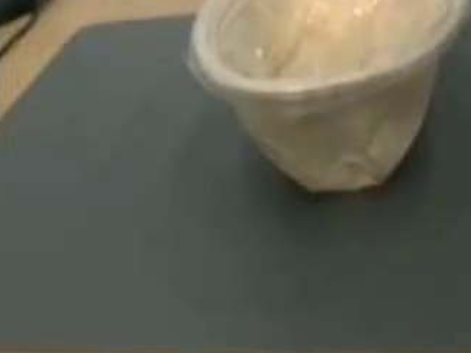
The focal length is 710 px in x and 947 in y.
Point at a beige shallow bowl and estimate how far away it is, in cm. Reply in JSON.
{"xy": [321, 44], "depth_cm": 46.0}
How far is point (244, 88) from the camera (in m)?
0.323
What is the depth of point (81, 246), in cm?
38.9
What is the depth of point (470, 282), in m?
0.312
